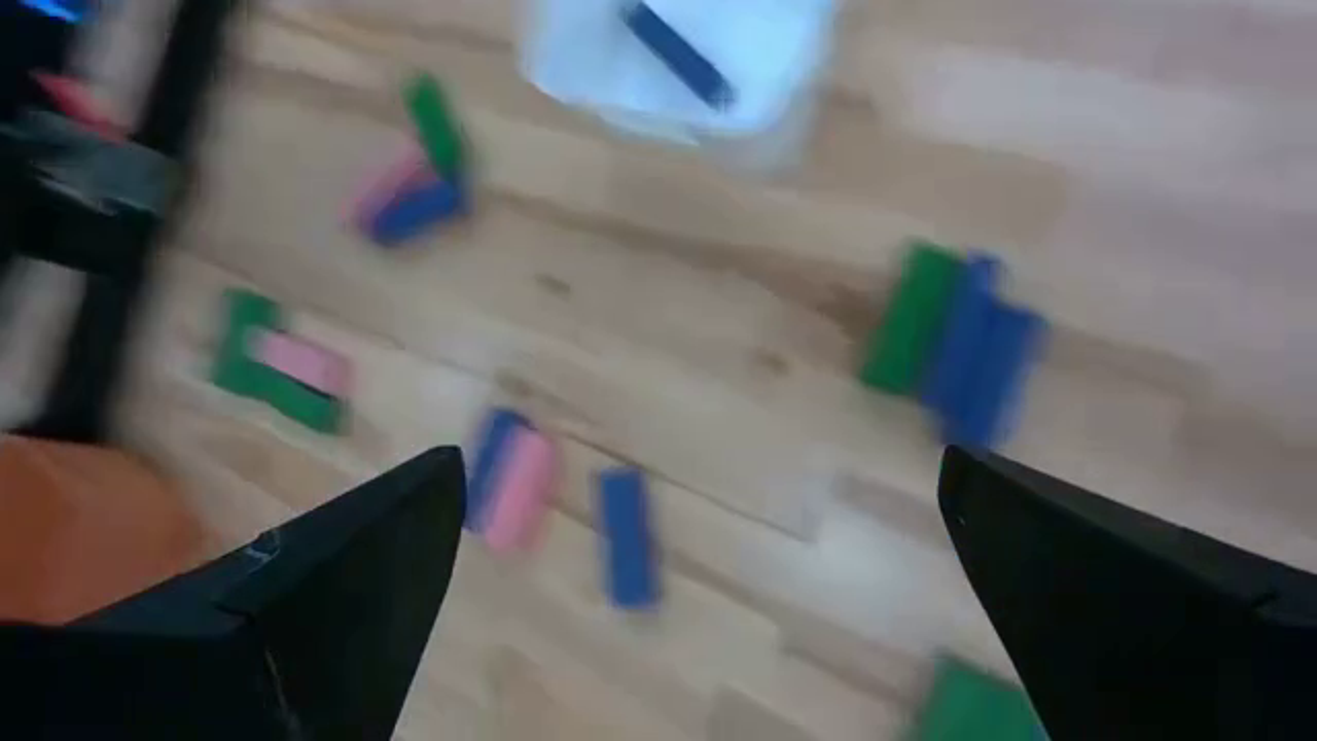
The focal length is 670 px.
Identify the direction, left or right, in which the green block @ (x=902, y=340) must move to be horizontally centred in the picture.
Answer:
Left.
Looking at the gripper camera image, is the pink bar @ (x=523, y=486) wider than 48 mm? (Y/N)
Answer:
N.
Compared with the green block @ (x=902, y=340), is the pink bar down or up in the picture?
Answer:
Down.
